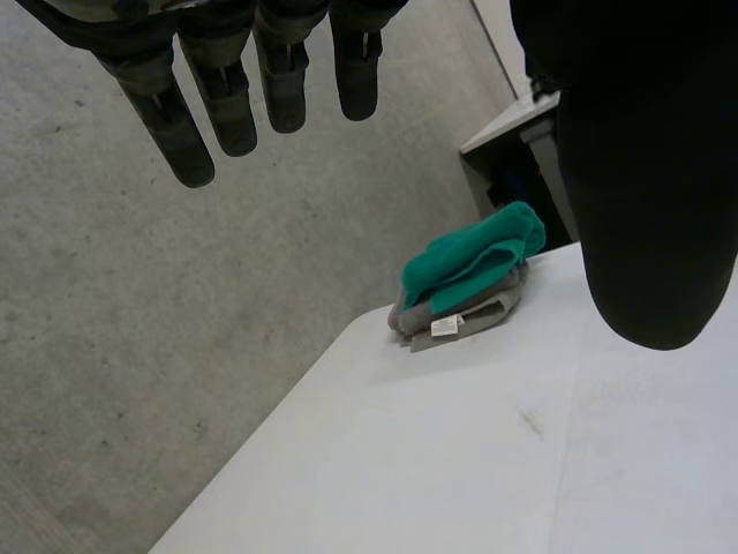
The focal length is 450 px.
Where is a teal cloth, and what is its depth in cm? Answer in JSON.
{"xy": [469, 259], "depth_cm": 64.0}
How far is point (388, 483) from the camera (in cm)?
46.0
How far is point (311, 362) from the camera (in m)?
0.92
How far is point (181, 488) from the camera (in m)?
0.66
